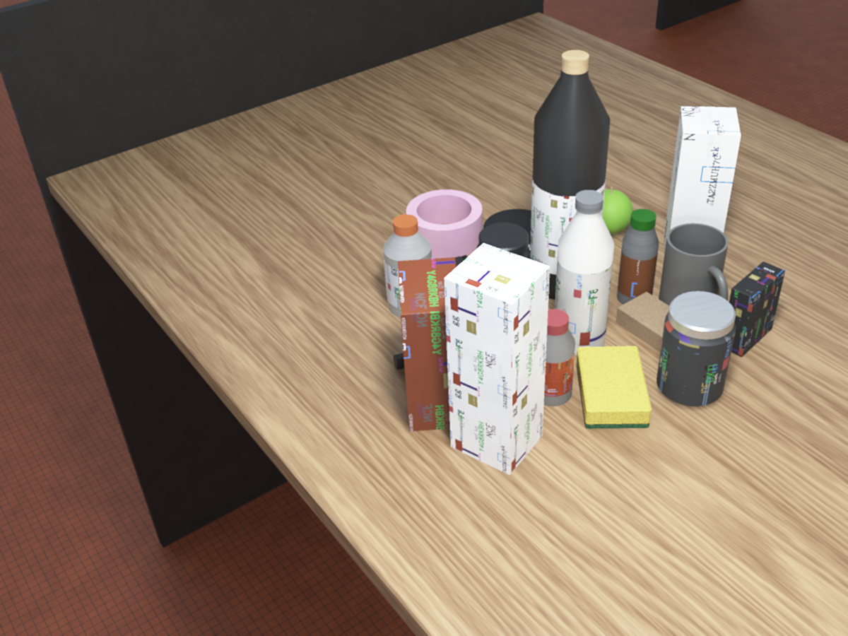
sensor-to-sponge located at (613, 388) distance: 106.6 cm
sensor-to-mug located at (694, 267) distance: 113.0 cm
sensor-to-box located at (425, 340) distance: 98.8 cm
